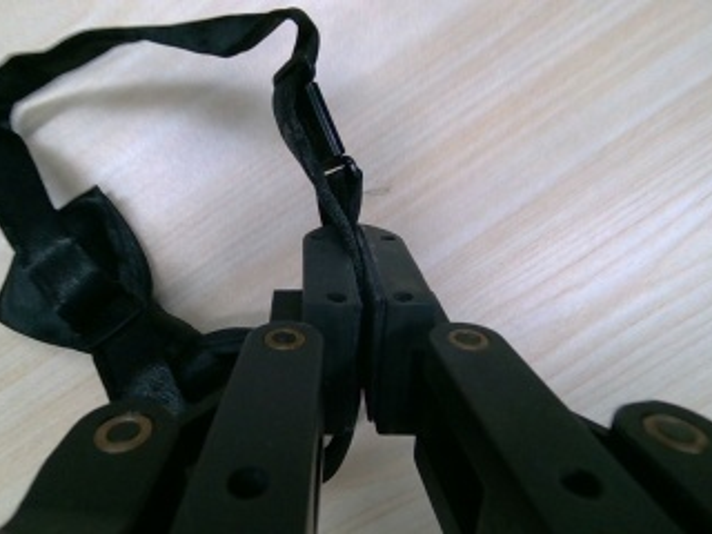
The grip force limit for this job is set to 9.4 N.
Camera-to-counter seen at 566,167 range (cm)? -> 14.7
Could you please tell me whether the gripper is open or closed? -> The gripper is closed, with the strap pinched between its fingers.
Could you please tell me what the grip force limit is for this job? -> The grip force limit for this job is 9.4 N.
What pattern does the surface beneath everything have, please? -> Light wood grain
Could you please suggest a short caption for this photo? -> Robot gripper handling a bow tie
